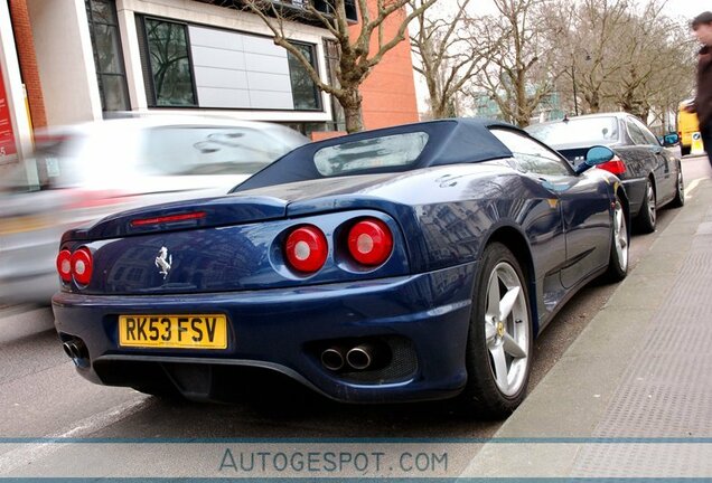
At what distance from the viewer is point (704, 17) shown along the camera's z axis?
362 cm

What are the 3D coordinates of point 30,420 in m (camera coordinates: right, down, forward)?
(-1.78, 0.98, 3.41)

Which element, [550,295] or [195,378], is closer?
[195,378]

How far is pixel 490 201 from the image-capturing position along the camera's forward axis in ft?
9.05

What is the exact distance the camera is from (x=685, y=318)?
12.0 ft

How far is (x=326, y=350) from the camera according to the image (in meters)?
2.28

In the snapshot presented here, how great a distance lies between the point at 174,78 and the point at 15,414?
17.2m

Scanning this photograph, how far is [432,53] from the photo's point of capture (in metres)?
26.7

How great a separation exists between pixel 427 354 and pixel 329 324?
0.37 metres

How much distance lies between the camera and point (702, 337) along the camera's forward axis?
3.33 meters

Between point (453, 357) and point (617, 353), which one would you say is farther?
point (617, 353)

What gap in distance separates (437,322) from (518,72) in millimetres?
28411

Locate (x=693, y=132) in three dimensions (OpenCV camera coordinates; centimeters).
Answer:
(1322, -427, 2447)

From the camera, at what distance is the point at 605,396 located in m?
2.72

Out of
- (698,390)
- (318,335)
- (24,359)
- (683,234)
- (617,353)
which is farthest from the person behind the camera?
(683,234)

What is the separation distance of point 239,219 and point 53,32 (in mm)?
16639

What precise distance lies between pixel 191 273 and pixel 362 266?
689 mm

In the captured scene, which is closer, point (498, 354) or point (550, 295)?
point (498, 354)

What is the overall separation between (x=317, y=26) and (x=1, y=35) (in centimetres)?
1458

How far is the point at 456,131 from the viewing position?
337 centimetres

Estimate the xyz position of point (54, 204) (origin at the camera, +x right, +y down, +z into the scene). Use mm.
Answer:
(-2376, -295, 4922)

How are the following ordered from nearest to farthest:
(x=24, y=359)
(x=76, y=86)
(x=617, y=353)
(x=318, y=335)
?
(x=318, y=335) → (x=617, y=353) → (x=24, y=359) → (x=76, y=86)

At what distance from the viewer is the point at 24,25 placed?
15023 millimetres
